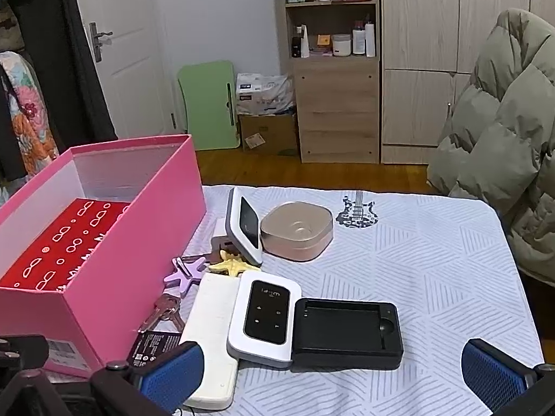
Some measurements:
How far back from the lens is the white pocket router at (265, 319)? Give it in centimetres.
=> 33.3 centimetres
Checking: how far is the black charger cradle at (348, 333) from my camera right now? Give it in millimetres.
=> 325 millimetres
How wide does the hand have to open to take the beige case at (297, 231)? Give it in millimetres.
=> 78 millimetres
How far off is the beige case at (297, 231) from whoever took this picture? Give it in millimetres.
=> 428 millimetres
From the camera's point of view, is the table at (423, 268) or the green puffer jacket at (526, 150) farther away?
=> the green puffer jacket
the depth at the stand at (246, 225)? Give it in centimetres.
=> 42.2 centimetres
